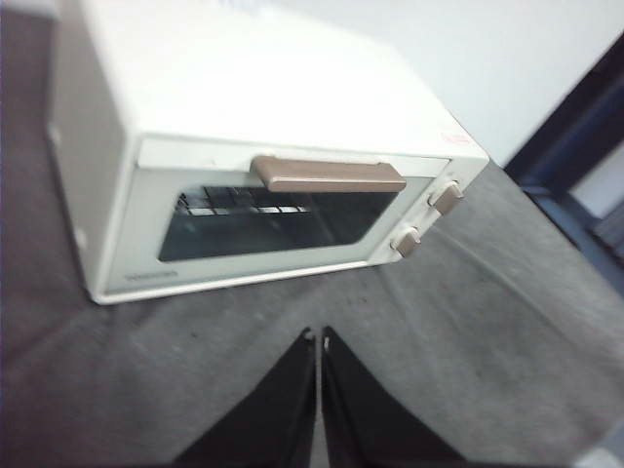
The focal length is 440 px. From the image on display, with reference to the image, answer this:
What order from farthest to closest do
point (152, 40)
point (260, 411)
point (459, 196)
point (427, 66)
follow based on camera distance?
point (427, 66) > point (459, 196) > point (152, 40) > point (260, 411)

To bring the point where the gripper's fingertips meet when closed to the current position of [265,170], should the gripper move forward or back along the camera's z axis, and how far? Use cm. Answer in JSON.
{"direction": "forward", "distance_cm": 17.1}

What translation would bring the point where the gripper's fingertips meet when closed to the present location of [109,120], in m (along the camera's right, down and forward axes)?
(-0.127, -0.098, 0.144)

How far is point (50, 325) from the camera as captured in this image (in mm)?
350

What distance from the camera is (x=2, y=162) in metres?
0.427

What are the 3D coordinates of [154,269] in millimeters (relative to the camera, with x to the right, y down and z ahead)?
(-132, 28, 355)

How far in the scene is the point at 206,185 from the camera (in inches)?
11.95

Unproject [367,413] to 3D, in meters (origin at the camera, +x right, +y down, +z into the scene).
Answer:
(0.008, 0.031, 0.077)

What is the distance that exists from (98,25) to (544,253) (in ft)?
2.711

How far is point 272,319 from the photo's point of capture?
454 millimetres

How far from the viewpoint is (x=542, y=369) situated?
0.610m

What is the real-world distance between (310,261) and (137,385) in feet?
0.661

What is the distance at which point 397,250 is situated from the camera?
0.525 meters

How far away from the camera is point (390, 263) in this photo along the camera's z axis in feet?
2.003

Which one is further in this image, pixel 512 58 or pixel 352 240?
pixel 512 58

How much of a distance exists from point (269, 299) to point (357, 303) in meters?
0.115

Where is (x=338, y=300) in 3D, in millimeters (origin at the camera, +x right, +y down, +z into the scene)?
(23, 78, 516)

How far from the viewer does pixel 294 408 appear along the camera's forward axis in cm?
8.0

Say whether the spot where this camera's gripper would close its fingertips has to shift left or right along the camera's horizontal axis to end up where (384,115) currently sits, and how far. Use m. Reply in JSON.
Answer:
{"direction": "right", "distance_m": 0.058}

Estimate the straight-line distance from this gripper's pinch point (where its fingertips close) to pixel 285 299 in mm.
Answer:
360

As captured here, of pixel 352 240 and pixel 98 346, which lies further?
pixel 352 240

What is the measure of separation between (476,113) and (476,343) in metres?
0.883

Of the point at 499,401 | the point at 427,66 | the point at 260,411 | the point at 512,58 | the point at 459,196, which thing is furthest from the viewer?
the point at 512,58

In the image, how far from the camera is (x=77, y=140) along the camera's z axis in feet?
1.126

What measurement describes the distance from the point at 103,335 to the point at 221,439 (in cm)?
33.6

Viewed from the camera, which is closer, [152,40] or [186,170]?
[186,170]

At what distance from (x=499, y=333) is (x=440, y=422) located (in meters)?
0.206
